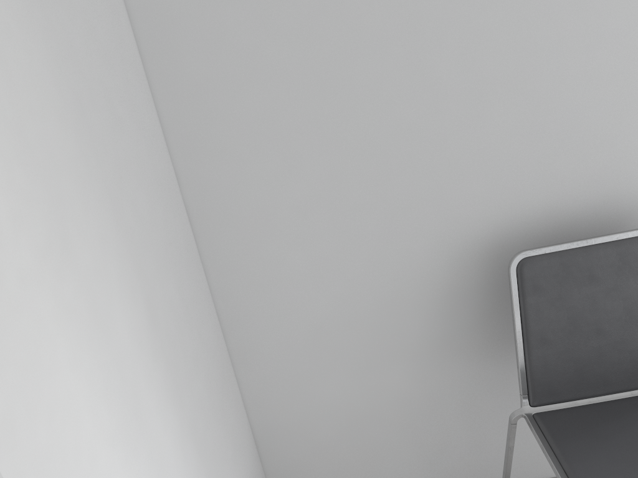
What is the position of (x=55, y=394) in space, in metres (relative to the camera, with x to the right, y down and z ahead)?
(-0.29, 0.17, 0.61)

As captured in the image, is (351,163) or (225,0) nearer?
(225,0)

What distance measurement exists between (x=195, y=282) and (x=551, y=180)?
0.85m

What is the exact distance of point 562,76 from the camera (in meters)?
1.20

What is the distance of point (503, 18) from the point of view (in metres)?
1.16

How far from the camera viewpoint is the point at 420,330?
56.1 inches

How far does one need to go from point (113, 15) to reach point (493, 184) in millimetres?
881

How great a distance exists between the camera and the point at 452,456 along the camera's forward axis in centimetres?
158

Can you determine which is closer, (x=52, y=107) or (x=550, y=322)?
(x=52, y=107)

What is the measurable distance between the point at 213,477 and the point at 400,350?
1.88ft

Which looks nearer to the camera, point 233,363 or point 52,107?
point 52,107

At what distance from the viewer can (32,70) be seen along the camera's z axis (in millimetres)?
694

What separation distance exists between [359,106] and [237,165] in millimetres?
302

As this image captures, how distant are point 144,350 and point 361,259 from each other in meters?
0.61

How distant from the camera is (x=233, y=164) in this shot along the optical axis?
1.25 m

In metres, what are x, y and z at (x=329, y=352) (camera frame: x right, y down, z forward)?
(0.03, 0.30, 1.44)

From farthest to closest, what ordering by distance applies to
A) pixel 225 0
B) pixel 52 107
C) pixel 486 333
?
1. pixel 486 333
2. pixel 225 0
3. pixel 52 107

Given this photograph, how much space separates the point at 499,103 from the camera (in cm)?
122

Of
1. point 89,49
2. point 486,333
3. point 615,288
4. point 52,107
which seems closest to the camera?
point 52,107

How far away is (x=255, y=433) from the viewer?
1526 mm

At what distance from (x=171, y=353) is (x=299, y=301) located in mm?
443

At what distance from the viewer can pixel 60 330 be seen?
64 centimetres

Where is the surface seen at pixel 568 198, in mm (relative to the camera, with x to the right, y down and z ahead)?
(590, -90, 1306)
